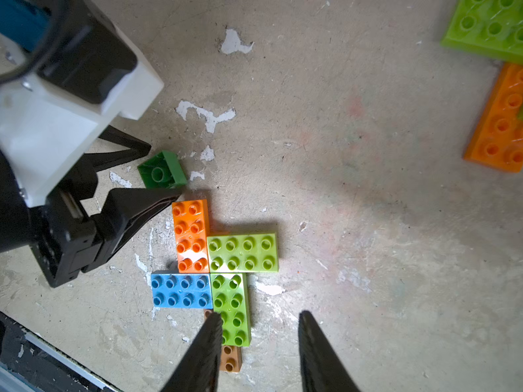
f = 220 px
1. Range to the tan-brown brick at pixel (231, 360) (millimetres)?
215 mm.
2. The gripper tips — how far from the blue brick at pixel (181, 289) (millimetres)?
144 mm.
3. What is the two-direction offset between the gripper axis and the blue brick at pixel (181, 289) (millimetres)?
75 mm to the left, 82 mm down.
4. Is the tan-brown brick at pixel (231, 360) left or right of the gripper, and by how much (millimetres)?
26 mm to the left.
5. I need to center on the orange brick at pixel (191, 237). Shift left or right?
Left.
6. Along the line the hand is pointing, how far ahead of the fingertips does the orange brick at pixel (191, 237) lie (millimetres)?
108 mm.
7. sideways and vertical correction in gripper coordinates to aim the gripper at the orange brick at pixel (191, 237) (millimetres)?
64 mm to the left, 36 mm down.
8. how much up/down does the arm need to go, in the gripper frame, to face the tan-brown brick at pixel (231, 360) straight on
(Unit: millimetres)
139 mm down.
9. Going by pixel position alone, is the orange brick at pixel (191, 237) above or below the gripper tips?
Above.
